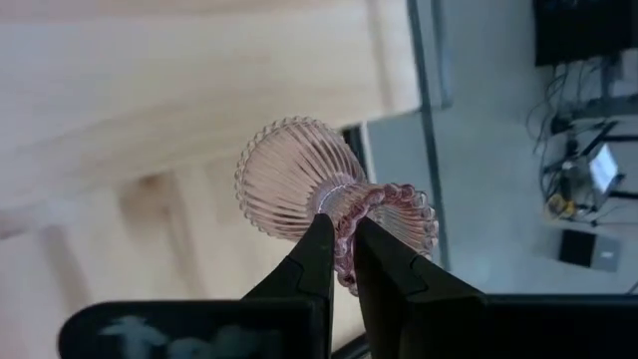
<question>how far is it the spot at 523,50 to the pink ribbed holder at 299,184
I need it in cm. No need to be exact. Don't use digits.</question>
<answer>Two hundred fifty-six centimetres.</answer>
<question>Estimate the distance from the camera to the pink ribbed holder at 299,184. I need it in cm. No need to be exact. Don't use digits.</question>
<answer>Sixteen centimetres.</answer>
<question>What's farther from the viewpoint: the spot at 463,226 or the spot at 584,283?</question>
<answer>The spot at 584,283.</answer>
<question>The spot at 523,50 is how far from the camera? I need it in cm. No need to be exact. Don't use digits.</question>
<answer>Two hundred fourteen centimetres.</answer>
